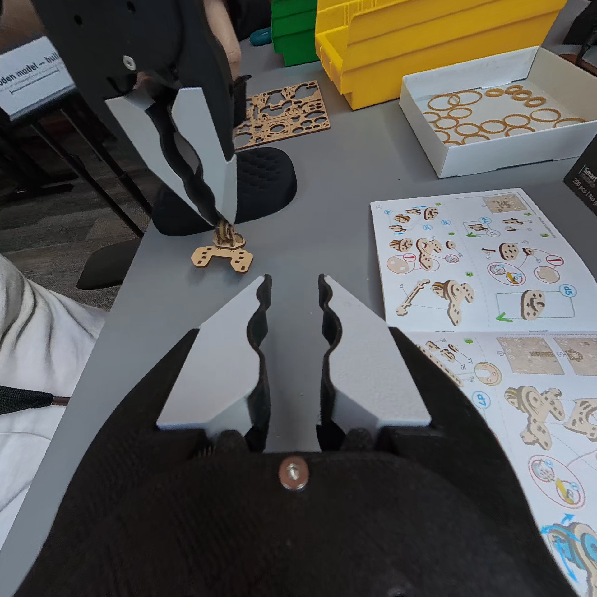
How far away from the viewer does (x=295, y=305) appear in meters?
0.223

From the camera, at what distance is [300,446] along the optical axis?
0.165 meters

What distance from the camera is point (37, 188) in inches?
78.78

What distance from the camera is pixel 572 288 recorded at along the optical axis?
0.579 feet

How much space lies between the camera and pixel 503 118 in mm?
308

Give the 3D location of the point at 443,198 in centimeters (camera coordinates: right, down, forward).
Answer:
(14.8, -10.3, 25.7)

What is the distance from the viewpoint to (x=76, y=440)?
19.3cm

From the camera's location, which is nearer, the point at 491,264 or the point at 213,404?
the point at 213,404

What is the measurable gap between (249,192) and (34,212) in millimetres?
2606

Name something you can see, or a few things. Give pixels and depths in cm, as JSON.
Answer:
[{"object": "yellow bin", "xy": [420, 42], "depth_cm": 32.6}, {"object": "green bin", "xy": [290, 35], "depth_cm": 51.9}, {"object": "table", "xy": [323, 193], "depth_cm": 29.8}, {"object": "punched-out wooden sheet", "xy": [284, 113], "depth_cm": 41.7}, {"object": "instruction booklet", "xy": [484, 274], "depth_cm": 19.3}, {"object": "wooden assembly", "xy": [223, 250], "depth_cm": 23.8}]

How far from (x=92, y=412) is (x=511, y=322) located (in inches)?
12.95

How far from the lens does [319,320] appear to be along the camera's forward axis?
211mm

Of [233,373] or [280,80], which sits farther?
[280,80]

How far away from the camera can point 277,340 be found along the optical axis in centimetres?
20.9

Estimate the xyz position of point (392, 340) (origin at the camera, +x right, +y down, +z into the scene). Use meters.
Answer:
(0.033, 0.015, 0.088)

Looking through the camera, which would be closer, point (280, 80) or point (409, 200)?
point (409, 200)

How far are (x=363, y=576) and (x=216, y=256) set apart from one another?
230mm

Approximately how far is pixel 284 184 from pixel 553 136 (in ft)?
0.869
